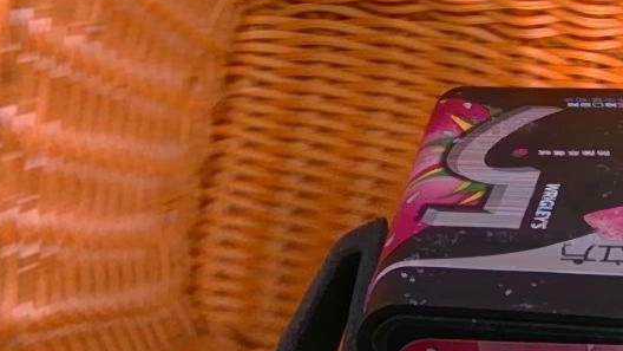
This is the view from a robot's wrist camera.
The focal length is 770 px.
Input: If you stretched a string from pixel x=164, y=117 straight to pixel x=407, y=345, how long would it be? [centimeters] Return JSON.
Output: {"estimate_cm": 19.2}
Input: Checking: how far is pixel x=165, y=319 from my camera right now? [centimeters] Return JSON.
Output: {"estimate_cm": 25.9}
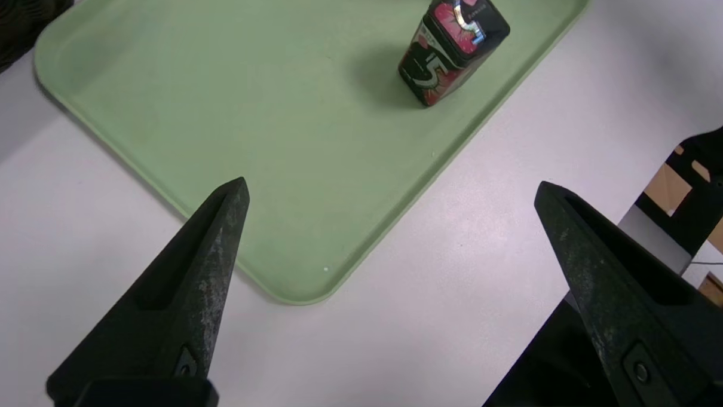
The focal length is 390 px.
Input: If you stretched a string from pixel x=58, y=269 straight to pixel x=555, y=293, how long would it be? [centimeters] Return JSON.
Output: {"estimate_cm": 36.1}
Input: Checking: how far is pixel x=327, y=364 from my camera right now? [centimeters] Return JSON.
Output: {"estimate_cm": 27.2}
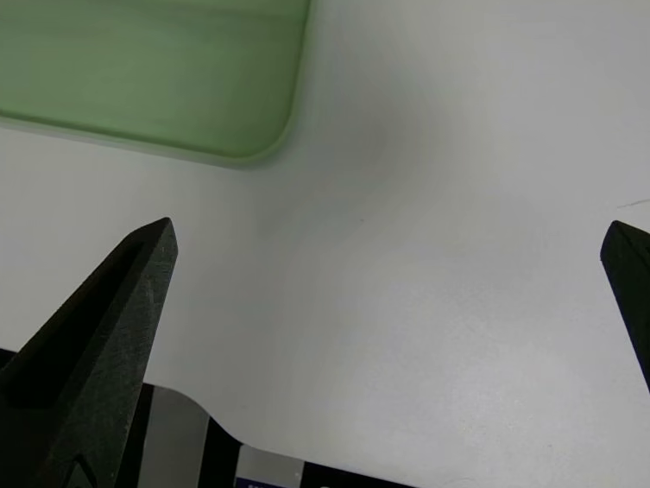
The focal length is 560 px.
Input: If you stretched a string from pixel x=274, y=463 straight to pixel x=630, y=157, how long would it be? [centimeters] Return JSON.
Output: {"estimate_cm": 33.8}
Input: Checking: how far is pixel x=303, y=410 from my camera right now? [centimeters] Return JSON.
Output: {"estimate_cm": 33.7}
